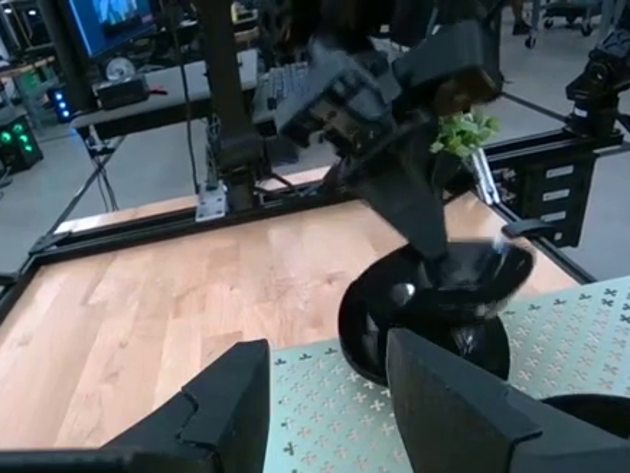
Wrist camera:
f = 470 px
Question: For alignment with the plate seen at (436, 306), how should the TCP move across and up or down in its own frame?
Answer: It's 6.5 centimetres to the right and 4.1 centimetres down.

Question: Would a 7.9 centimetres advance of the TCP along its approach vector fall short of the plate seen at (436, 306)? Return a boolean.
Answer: true

